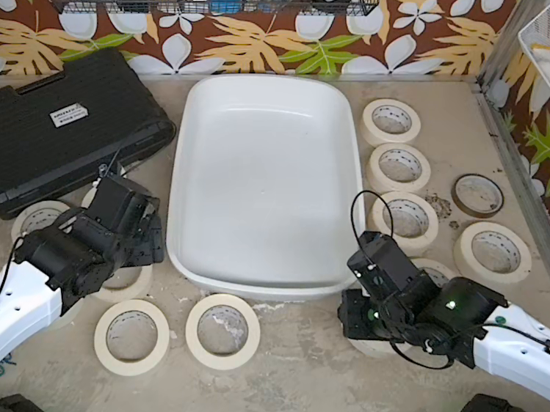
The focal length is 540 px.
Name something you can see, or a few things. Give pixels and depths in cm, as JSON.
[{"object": "black plastic tool case", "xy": [95, 117], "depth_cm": 106.8}]
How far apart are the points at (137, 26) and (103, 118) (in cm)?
23.7
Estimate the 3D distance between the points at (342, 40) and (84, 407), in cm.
88.3
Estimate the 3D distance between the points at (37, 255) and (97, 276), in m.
0.066
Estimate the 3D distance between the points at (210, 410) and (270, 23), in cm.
75.8
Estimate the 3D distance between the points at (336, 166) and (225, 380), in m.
0.459
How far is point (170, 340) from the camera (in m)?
0.846
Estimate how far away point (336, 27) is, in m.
1.177
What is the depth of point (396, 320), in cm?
65.8
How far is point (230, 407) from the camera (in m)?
0.804
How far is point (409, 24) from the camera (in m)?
1.167
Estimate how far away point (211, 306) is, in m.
0.863
